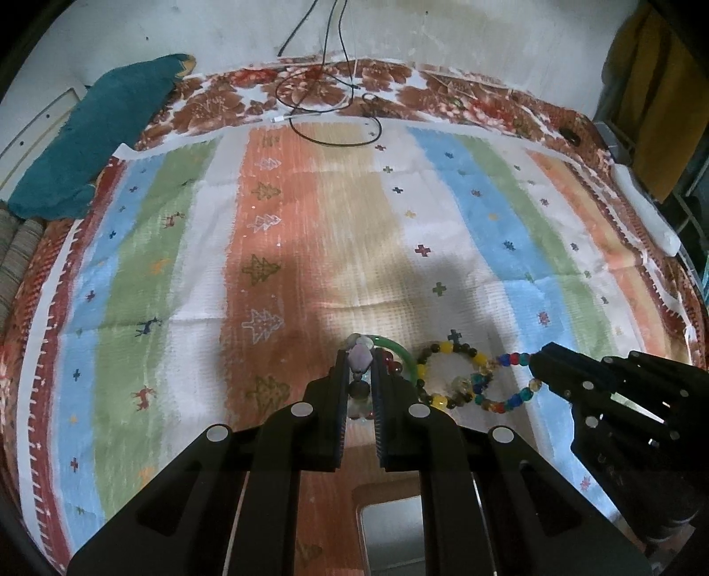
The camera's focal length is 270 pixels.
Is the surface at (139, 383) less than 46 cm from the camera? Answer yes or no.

yes

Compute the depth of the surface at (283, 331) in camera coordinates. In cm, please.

about 25 cm

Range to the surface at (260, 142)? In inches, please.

about 16 in

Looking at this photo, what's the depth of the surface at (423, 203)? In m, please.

about 0.37 m

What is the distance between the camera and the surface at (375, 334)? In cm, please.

about 26 cm

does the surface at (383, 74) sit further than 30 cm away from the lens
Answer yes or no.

yes

